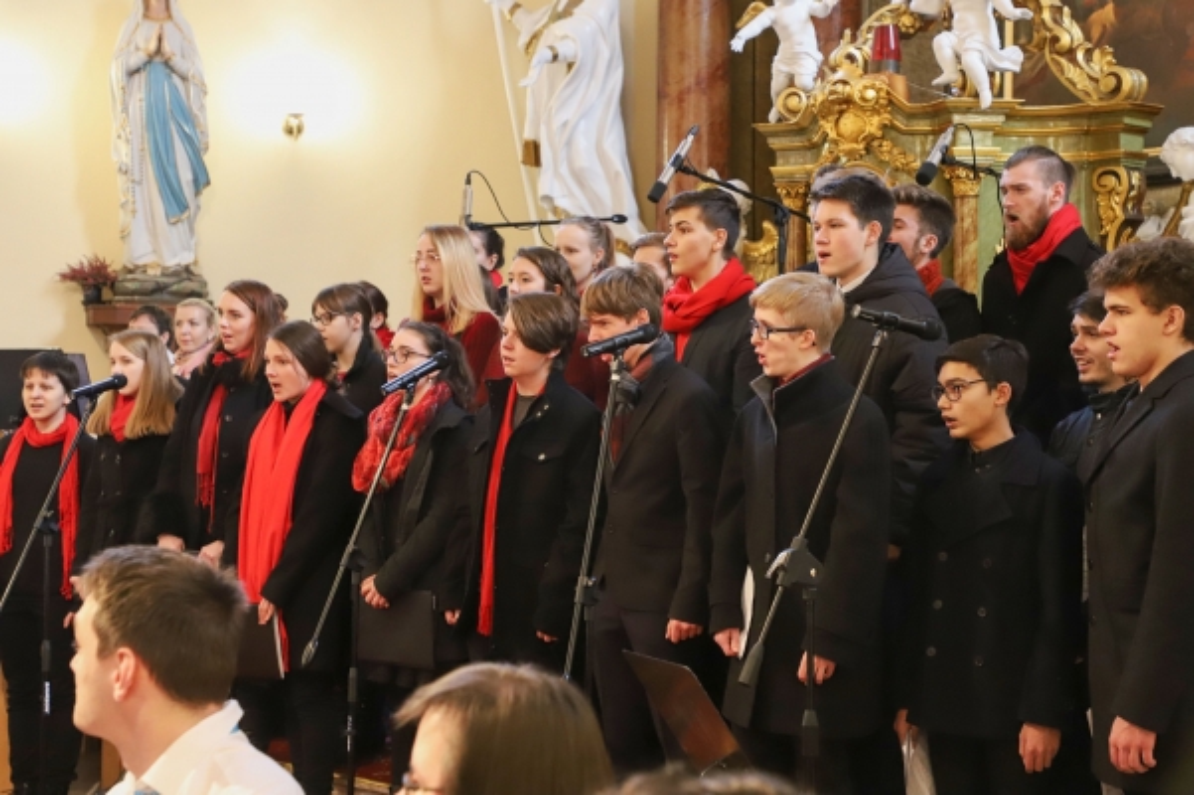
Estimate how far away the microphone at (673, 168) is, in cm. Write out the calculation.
Edges: (699, 127), (650, 201)
Physical size across the view: about 29.6 cm
Size in the image = sqrt((699 - 650)^2 + (201 - 127)^2) = 89 px
Focal length: about 1600 px
Depth = focal length * physical size / size in the image = 1600 * 29.6 / 89 = 532.1 cm
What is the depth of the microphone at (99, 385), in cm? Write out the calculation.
Edges: (72, 398), (127, 377)
Physical size across the view: about 19.7 cm
Size in the image = sqrt((127 - 72)^2 + (398 - 377)^2) = 59 px
Depth = focal length * physical size / size in the image = 1600 * 19.7 / 59 = 534.2 cm
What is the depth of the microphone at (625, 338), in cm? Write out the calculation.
Edges: (582, 355), (658, 329)
Physical size across the view: about 20.9 cm
Size in the image = sqrt((658 - 582)^2 + (355 - 329)^2) = 80 px
Depth = focal length * physical size / size in the image = 1600 * 20.9 / 80 = 418.0 cm
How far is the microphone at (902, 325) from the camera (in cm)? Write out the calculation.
Edges: (850, 314), (943, 332)
Physical size across the view: about 21.4 cm
Size in the image = sqrt((943 - 850)^2 + (332 - 314)^2) = 95 px
Depth = focal length * physical size / size in the image = 1600 * 21.4 / 95 = 360.4 cm
